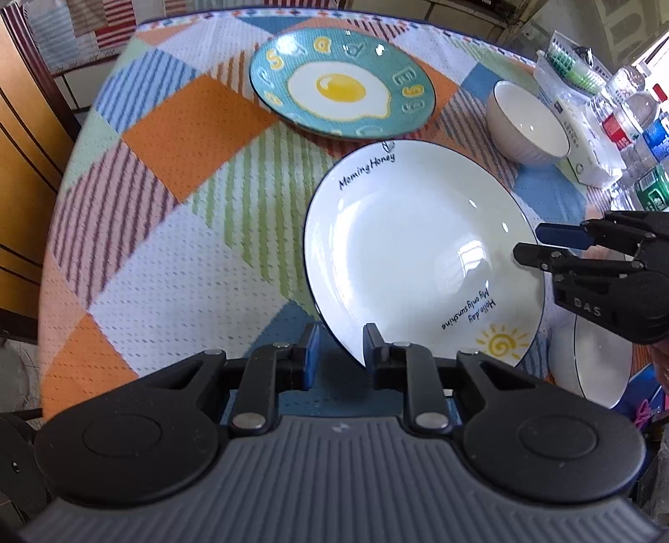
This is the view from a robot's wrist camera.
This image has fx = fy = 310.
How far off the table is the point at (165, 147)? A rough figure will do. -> 0.00 m.
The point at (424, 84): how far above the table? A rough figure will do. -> 0.03 m.
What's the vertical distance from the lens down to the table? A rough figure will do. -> 0.22 m.
